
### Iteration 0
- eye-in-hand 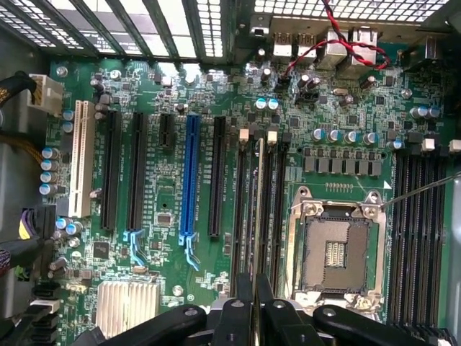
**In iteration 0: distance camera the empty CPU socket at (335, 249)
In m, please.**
Approximately 0.22 meters


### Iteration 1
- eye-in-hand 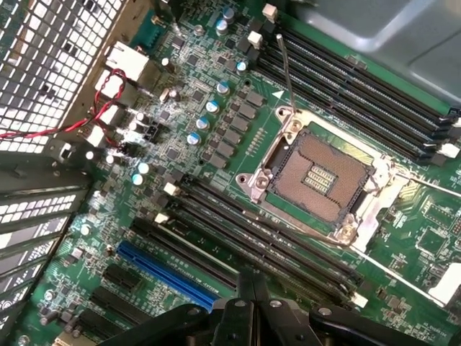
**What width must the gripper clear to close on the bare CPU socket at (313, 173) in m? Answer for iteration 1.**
Approximately 0.06 meters

